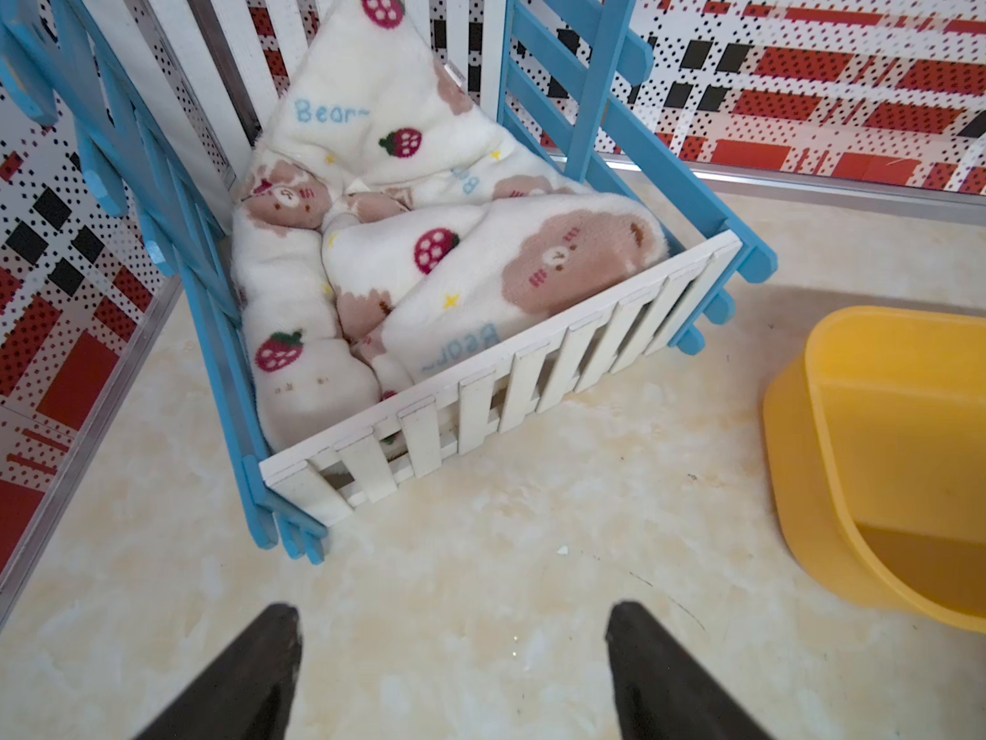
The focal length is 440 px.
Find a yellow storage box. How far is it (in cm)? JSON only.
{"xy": [912, 412], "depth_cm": 29.7}
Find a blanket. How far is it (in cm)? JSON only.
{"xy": [413, 237], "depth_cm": 28.1}
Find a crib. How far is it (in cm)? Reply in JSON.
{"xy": [306, 485], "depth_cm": 20.8}
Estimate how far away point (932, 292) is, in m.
0.344
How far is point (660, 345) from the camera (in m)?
0.318
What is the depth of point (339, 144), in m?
0.322
